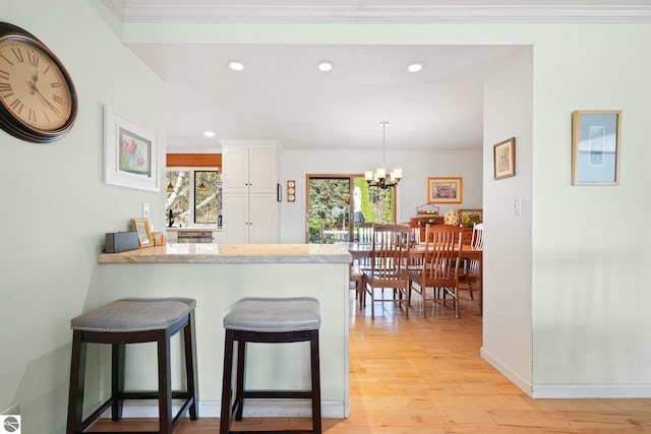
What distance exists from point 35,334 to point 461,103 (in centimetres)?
365

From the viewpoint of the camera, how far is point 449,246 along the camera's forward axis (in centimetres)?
324

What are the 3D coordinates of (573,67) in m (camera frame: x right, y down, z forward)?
(1.55, -0.94, 1.87)

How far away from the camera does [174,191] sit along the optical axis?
18.1 feet

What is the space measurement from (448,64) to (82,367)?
270cm

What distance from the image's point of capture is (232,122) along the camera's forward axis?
155 inches

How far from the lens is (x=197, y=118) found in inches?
148

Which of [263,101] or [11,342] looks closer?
[11,342]

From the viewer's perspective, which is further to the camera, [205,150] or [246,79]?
[205,150]

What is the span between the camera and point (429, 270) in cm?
341

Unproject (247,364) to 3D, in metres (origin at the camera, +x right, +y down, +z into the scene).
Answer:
(-0.43, 0.82, 1.66)

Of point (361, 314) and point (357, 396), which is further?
point (361, 314)

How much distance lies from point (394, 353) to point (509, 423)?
0.92 meters

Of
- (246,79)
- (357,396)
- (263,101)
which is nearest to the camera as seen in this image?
(357,396)

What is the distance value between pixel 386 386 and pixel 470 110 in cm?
297

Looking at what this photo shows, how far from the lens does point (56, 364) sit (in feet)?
4.54

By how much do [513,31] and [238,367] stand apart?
256 cm

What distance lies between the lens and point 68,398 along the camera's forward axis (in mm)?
1335

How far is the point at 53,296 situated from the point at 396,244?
2743 millimetres

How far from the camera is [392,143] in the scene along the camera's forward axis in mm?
5109

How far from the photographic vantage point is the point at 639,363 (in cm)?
187

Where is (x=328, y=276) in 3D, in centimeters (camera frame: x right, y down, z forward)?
(1, 33, 167)

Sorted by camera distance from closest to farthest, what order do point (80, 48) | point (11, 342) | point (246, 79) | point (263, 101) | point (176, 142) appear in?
1. point (11, 342)
2. point (80, 48)
3. point (246, 79)
4. point (263, 101)
5. point (176, 142)
